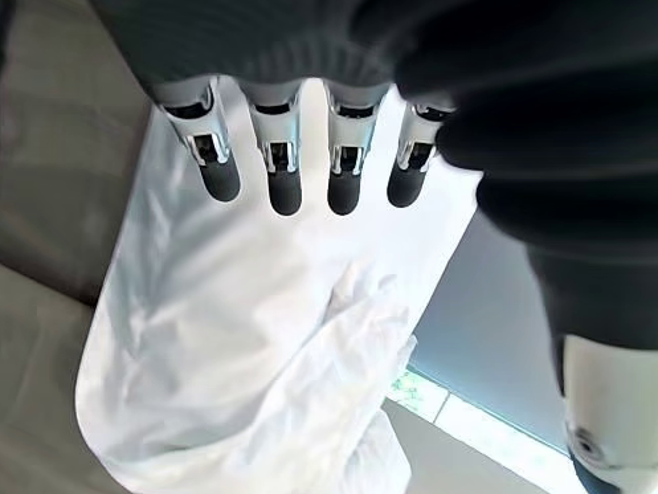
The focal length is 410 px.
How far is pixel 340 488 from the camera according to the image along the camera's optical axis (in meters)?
0.88

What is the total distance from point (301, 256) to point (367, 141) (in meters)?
0.18

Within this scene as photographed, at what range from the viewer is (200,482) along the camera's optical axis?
0.32 m

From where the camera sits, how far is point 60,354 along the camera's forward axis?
0.38 meters

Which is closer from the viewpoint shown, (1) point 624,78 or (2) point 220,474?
(1) point 624,78

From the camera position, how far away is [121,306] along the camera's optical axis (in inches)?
12.08

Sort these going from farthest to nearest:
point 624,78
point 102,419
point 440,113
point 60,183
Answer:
1. point 60,183
2. point 102,419
3. point 440,113
4. point 624,78

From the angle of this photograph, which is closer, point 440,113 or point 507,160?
point 507,160

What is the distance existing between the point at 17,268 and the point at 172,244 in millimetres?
200

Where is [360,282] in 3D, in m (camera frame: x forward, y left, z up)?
(0.453, -0.035, -0.040)

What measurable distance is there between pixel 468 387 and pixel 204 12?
1.78m

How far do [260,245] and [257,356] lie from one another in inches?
3.72

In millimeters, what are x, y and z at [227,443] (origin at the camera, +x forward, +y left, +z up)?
(322, 83, -159)

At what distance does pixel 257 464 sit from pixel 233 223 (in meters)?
0.22

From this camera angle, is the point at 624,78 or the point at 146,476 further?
the point at 146,476

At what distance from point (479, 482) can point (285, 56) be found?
169.4 centimetres

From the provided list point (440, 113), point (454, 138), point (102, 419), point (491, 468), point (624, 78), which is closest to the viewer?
point (624, 78)

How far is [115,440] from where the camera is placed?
0.959 ft

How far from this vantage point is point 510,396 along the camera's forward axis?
159.1cm

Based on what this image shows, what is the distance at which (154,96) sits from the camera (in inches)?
4.09

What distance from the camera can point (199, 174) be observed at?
298 millimetres

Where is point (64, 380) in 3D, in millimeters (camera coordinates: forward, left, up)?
(390, 251, -128)

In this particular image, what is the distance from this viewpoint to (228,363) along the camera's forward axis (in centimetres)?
32.6
